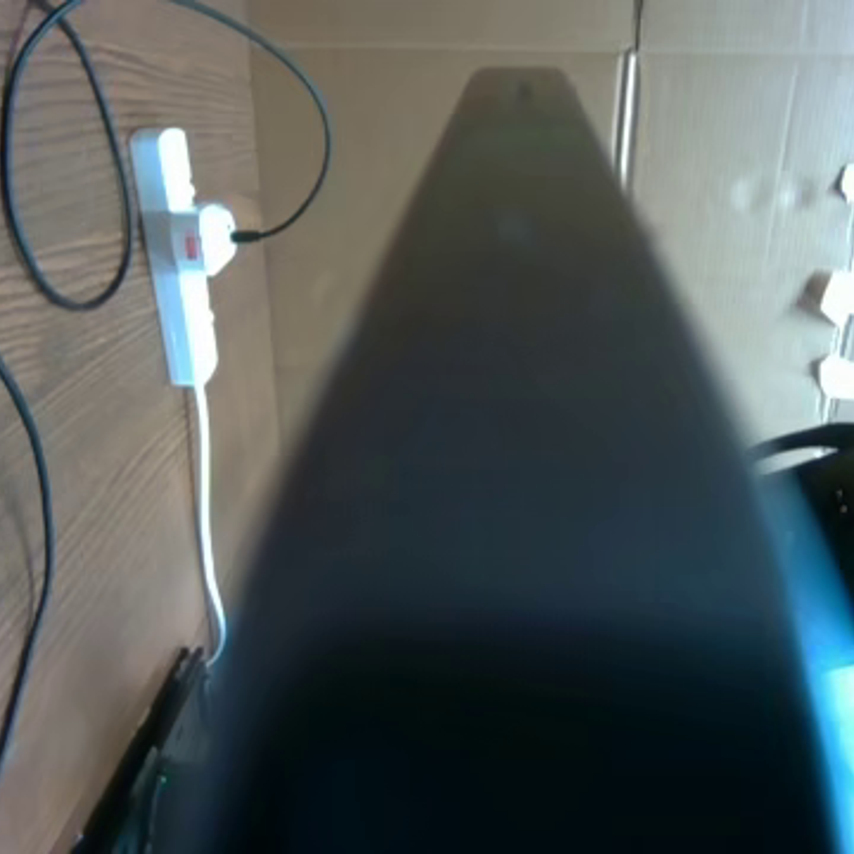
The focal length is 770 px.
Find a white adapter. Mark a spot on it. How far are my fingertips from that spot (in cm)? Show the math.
Where the fingertips would meet: at (454, 701), depth: about 9.5 cm
White adapter: at (188, 228), depth: about 59.0 cm
Ahead = object depth - fingertip depth = 59.0 - 9.5 = 49.5 cm
Right of the fingertips: about -20.9 cm
Down from the fingertips: about -18.7 cm
Distance = sqrt(ahead^2 + right^2 + down^2) = sqrt(49.5^2 + (-20.9)^2 + (-18.7)^2) = 56.9 cm
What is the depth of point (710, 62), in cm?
89.9
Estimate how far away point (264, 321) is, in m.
0.965
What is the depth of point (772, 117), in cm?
91.9
